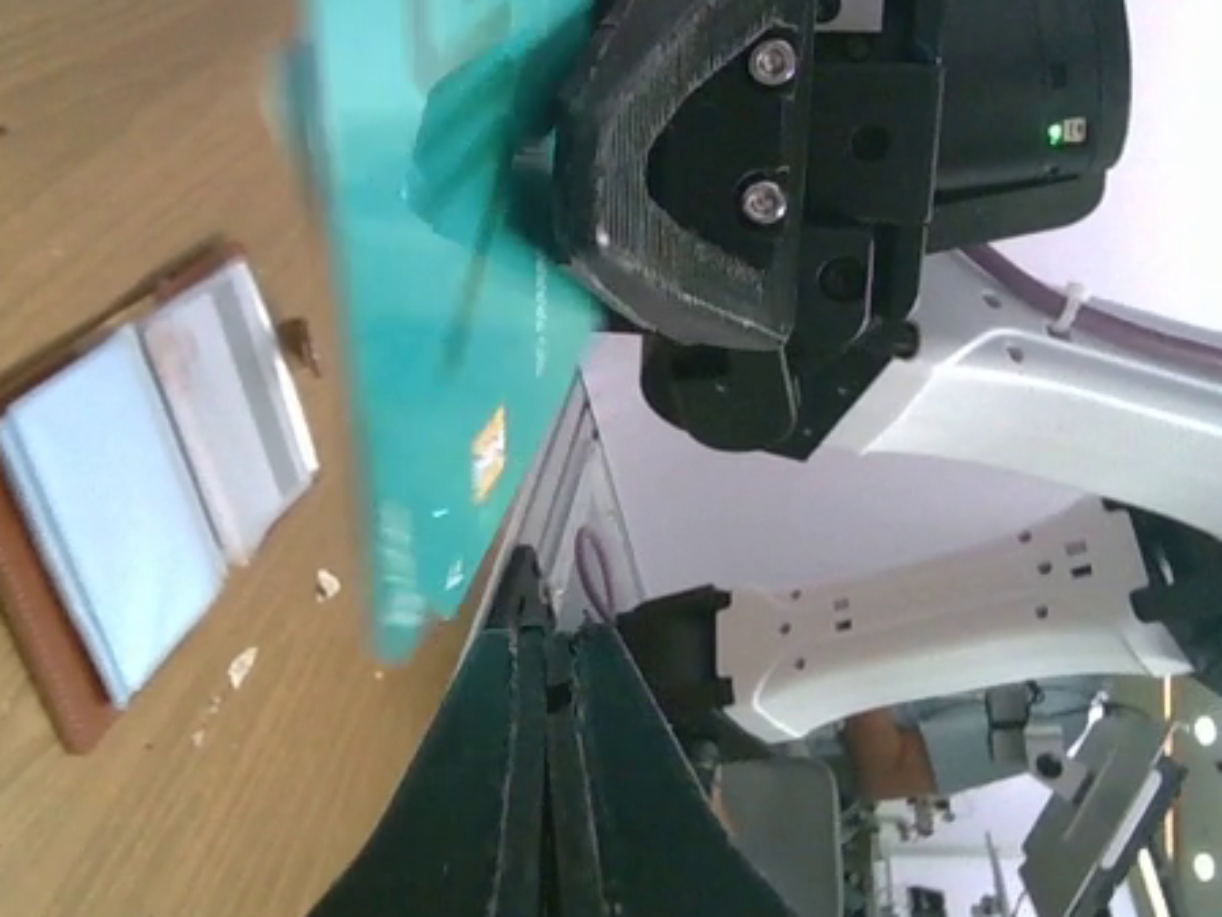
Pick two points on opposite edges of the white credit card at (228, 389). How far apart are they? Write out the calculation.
Real size: about 9.2 cm
Endpoints: (190, 288), (276, 518)
Apparent size = sqrt((276 - 190)^2 + (518 - 288)^2) = 246 px
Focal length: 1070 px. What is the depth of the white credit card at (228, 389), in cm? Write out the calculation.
Distance = focal length * real size / apparent size = 1070 * 9.2 / 246 = 40.0 cm
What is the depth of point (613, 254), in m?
0.112
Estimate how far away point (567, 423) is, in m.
0.795
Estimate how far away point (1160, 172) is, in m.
0.667
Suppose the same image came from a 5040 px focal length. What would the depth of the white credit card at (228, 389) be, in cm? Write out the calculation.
Distance = focal length * real size / apparent size = 5040 * 9.2 / 246 = 188.5 cm
